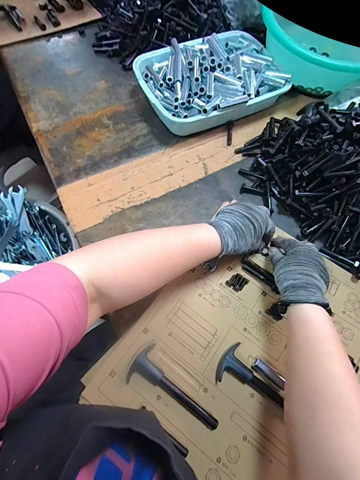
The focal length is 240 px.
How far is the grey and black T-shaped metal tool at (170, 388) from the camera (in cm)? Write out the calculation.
Opposite edges: (145, 347), (213, 430)
Real size across the view: about 14.1 cm
Apparent size = sqrt((213 - 145)^2 + (430 - 347)^2) = 107 px
Distance from the camera = focal length * real size / apparent size = 240 * 14.1 / 107 = 31.6 cm
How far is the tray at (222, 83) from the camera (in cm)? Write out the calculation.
Opposite edges: (150, 104), (272, 58)
Real size across the view: about 29.4 cm
Apparent size = sqrt((272 - 150)^2 + (104 - 58)^2) = 130 px
Distance from the camera = focal length * real size / apparent size = 240 * 29.4 / 130 = 54.3 cm
